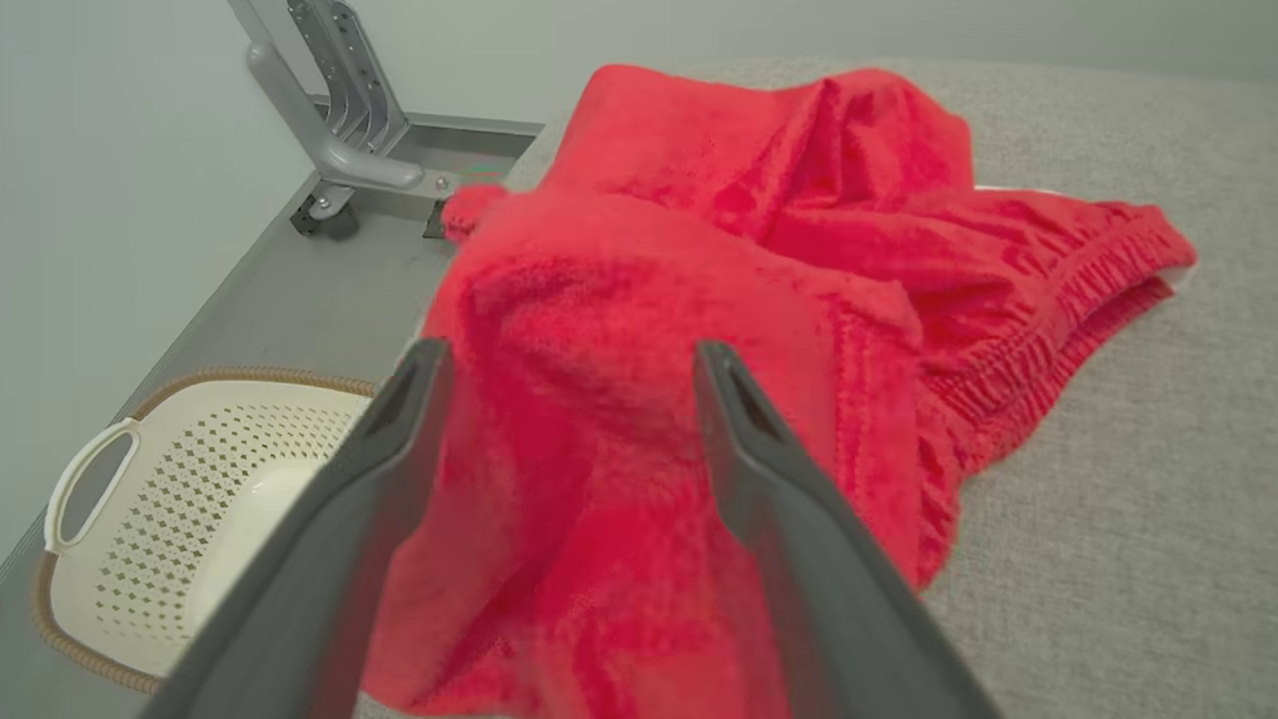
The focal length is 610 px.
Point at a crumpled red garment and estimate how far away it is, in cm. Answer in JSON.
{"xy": [755, 209], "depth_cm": 19.5}
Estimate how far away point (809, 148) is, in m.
0.21
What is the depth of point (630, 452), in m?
0.13
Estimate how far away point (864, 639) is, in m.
0.07
